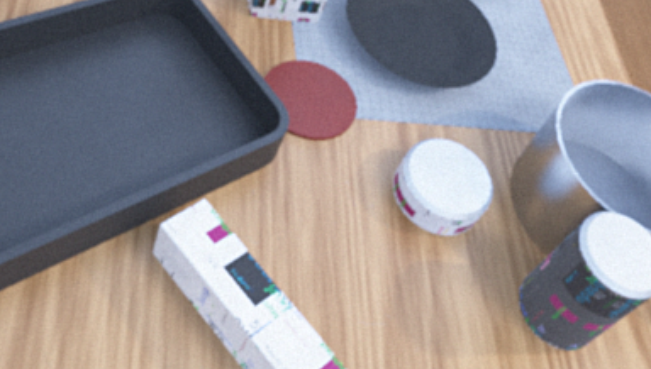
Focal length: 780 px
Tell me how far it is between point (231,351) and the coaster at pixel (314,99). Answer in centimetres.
25.5
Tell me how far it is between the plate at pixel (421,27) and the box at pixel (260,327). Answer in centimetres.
41.1
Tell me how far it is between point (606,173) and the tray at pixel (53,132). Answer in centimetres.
52.5
